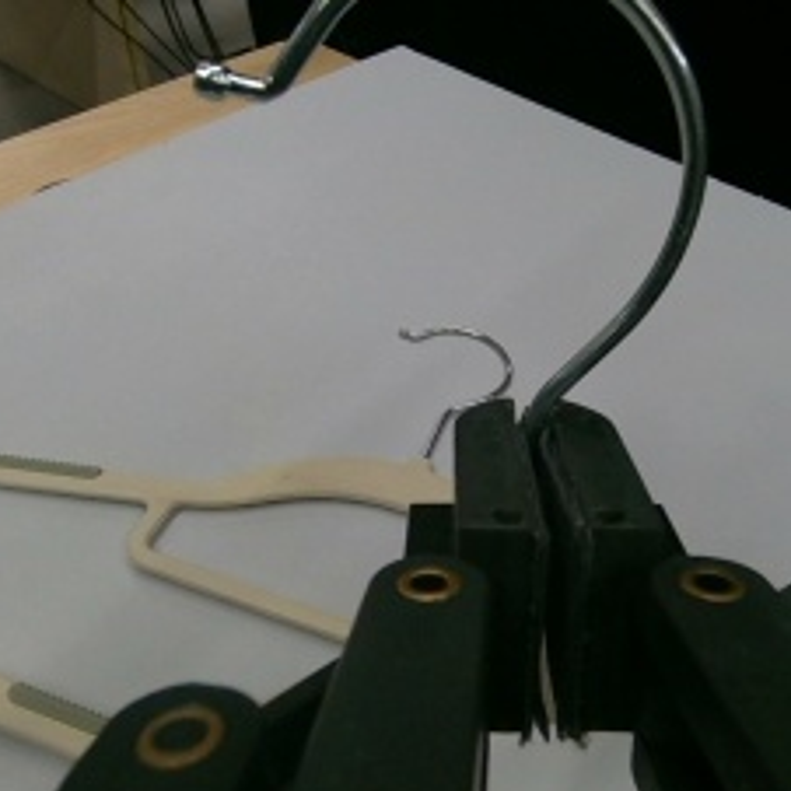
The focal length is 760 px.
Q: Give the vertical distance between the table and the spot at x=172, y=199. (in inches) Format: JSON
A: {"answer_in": 0.0}
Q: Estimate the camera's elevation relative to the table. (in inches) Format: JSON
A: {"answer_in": 8.5}
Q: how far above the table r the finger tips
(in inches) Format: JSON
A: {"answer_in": 5.1}
